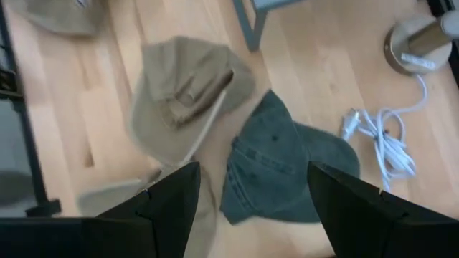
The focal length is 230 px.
Counting only the direction the gripper points, the hat near column 277, row 144 is ahead of the jaw tips by 19.3 centimeters.
The tan brim near column 168, row 143 is located 30.5 centimeters from the end effector's fingertips.
The lateral move that lines the hand up with the hat near column 277, row 144 is 5.3 centimeters right.
